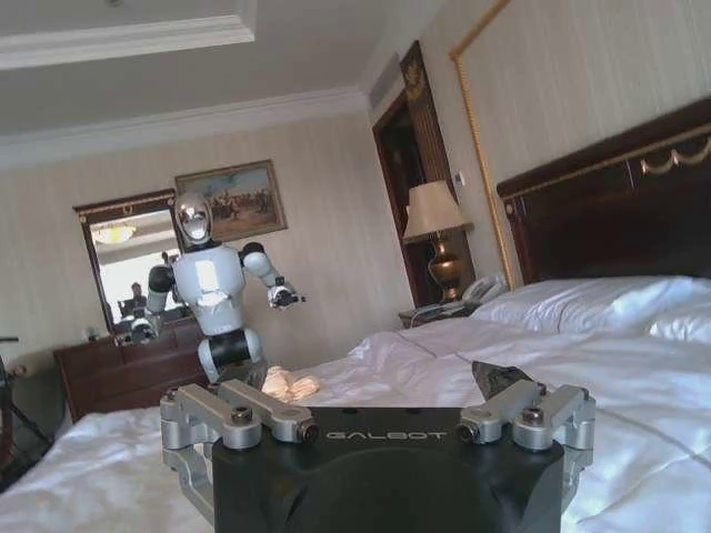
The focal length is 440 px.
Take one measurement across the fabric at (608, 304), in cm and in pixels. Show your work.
Physical size ≈ 72.9 cm
Edge pixels: (481, 307), (683, 303)
Size in pixels = sqrt((683 - 481)^2 + (307 - 303)^2) = 202 px
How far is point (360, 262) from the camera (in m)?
3.871
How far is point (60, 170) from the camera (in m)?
3.362
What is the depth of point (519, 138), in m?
2.088
